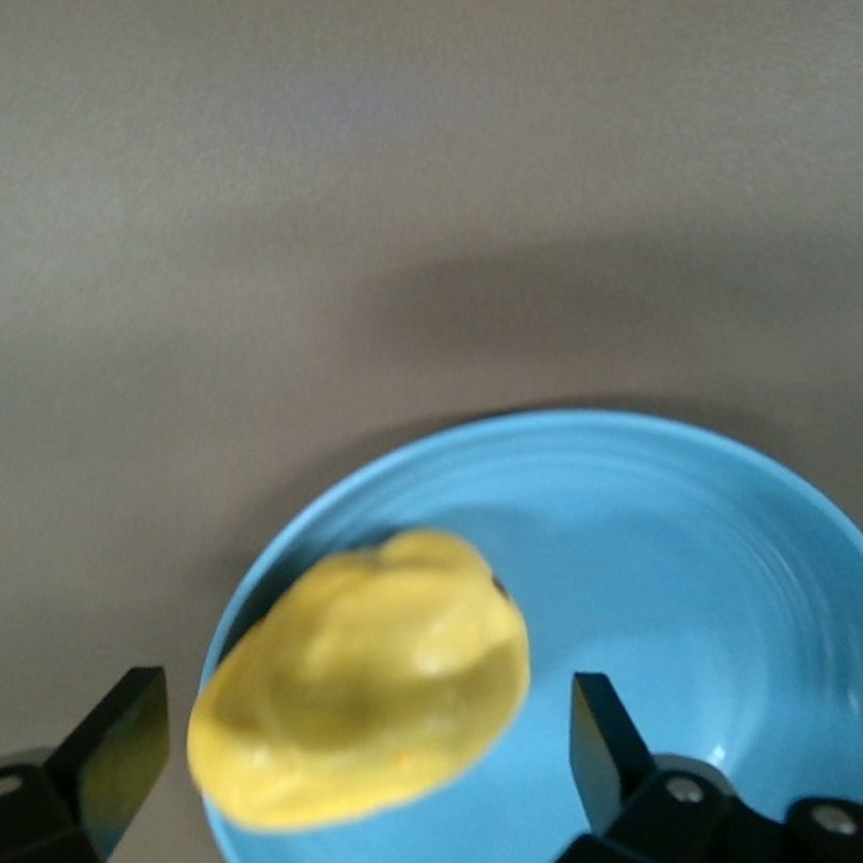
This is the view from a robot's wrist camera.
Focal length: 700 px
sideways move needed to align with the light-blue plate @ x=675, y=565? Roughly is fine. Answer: 8 cm right
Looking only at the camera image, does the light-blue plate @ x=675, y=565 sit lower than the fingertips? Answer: no
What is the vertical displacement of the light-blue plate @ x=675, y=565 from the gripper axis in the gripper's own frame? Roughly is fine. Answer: 2 cm up
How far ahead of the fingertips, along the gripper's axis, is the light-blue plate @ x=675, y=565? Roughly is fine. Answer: 4 cm
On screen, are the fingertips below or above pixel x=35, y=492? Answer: below
